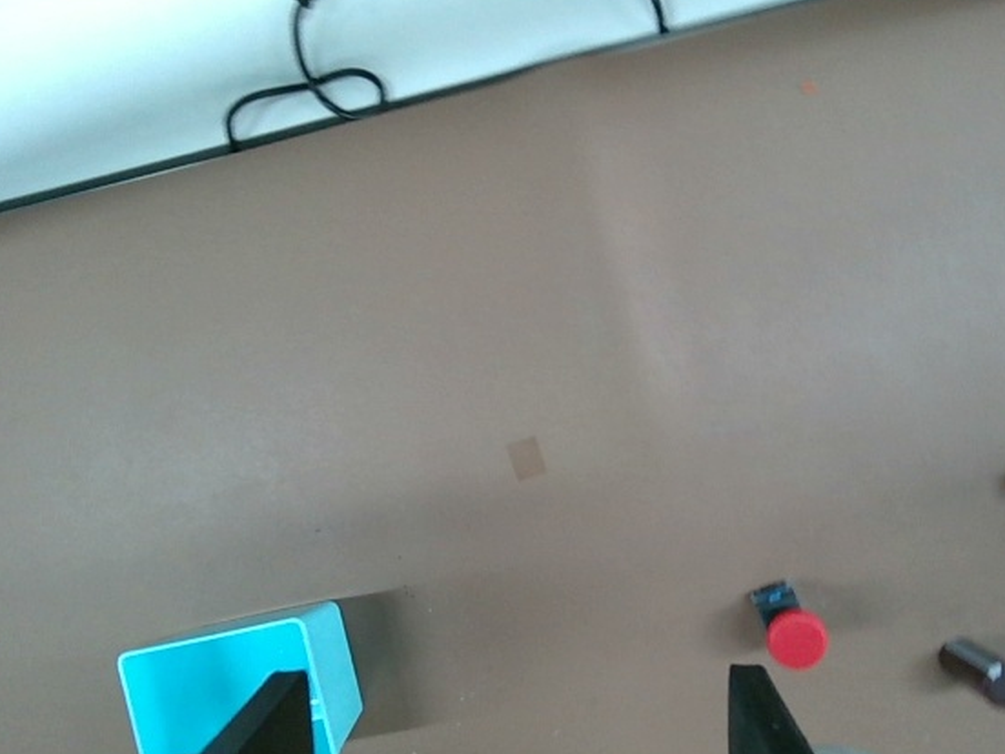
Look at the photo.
Measured across, the red button at 800,638 comes to 4 centimetres.
From the viewpoint of this photo, the blue bin at 184,683 is 55 centimetres away.
